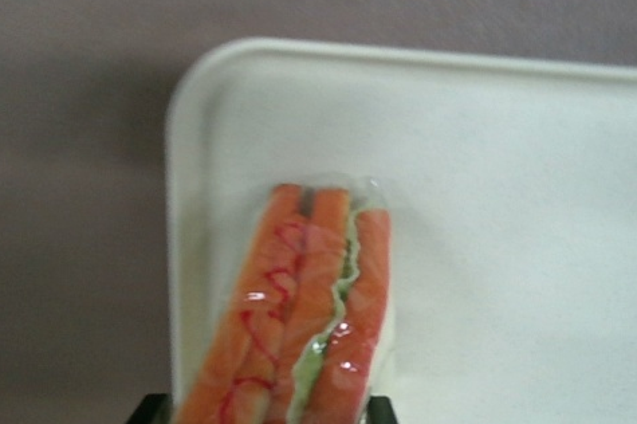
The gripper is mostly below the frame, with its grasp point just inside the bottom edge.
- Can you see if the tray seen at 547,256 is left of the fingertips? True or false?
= False
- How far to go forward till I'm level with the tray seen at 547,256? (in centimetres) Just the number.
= 4.4
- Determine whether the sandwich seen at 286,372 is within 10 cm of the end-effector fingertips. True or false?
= True
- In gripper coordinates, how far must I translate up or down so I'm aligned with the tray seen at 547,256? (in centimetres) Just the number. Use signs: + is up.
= 4.3
